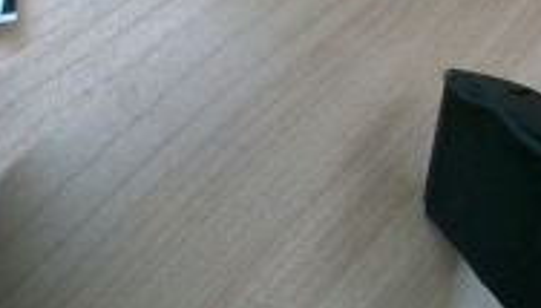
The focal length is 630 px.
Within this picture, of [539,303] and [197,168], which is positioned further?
[197,168]

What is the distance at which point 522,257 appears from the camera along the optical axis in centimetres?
7.8

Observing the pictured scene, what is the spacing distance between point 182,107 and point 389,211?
38mm

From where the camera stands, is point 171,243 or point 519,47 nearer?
point 171,243

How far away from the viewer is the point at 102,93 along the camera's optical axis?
0.342ft

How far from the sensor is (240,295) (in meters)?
0.095

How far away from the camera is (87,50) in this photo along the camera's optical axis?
0.107m

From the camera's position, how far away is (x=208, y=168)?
0.102 m

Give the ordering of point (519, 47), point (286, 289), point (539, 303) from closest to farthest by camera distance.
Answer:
point (539, 303) → point (286, 289) → point (519, 47)

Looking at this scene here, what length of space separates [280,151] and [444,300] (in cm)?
3.4

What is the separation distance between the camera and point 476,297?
10.2 centimetres

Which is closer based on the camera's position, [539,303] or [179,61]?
[539,303]

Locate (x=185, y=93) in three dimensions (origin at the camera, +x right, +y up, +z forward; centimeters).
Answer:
(-1.5, 1.1, 10.7)

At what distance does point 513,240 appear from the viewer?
7.9cm

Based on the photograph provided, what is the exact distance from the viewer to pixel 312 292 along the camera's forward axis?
97mm

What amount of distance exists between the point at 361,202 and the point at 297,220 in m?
0.011

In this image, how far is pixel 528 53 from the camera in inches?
4.82

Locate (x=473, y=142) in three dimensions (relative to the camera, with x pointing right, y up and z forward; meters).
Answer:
(0.025, 0.002, 0.085)

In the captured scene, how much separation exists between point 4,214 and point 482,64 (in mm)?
87

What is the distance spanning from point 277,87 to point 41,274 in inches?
1.99

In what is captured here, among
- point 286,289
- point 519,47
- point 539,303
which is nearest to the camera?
point 539,303

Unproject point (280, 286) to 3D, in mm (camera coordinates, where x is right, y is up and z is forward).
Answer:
(1, -20, 97)

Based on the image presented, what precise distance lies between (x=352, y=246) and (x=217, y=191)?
0.023 metres
